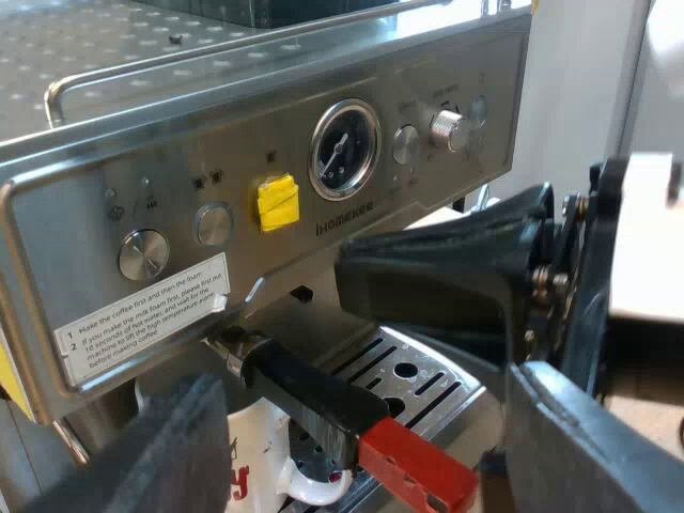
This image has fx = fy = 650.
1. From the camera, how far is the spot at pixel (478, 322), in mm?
201 millimeters
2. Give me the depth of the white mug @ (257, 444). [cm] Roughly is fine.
35 centimeters
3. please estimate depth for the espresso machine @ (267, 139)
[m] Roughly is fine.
0.25 meters
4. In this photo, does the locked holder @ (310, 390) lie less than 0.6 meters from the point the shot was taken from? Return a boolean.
True
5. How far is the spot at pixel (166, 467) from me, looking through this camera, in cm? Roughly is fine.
9 centimeters
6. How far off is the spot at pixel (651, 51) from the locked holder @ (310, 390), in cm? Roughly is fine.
117 centimeters
